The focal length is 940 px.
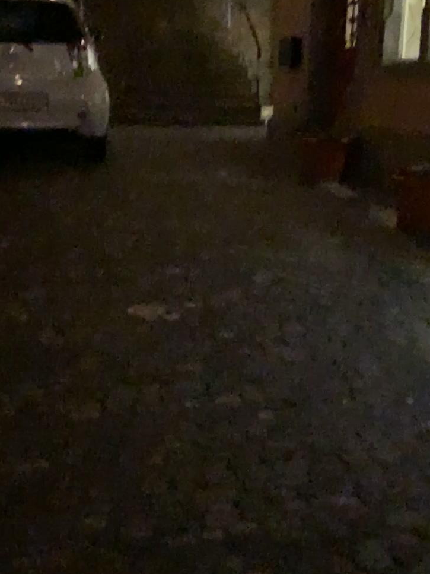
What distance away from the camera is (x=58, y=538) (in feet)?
8.24

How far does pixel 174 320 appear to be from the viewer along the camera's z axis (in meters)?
4.25

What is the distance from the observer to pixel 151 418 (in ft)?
10.7

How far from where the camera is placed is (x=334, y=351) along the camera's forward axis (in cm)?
391

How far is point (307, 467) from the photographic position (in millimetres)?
2924

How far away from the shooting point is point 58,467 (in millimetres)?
2912

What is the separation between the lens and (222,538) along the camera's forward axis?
2521 millimetres

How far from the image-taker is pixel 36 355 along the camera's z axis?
149 inches
